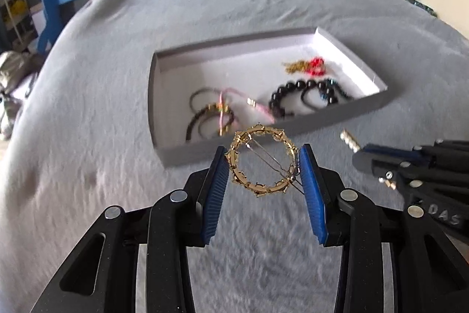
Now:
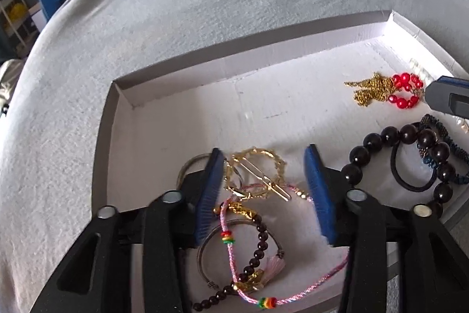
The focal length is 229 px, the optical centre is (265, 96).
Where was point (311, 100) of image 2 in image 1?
[261, 70]
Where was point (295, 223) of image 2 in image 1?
[248, 115]
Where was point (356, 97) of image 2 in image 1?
[286, 70]
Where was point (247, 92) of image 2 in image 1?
[228, 65]
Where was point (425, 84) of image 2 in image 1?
[333, 67]
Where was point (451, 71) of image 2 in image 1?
[349, 58]
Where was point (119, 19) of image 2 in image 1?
[138, 24]
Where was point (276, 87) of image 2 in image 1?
[243, 64]
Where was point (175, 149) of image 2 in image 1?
[188, 88]
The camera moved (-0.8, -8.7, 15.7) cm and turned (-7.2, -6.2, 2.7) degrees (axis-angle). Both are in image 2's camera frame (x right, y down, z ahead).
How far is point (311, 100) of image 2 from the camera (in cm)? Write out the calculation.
Same point in image 1: (261, 70)
Lens distortion: small
Corrected for the turn = (261, 70) rotated by (7.2, 6.2, -2.7) degrees = (284, 40)
Parallax in y = 40 - 100 = -60 px
Pixels from centre = 40 - 96 = -56 px
Depth = (focal length × move down - pixels from centre × move ahead) / parallax = (229 × (-8.7) - (-56) × 15.7) / (-60) = (-1992.3 - (-879.2)) / (-60) = -1113.1 / (-60) = 18.6 cm
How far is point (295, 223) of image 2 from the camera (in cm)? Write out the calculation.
Same point in image 1: (248, 115)
Lens distortion: too large to triangulate
Depth by eye ≈ 12.0 cm
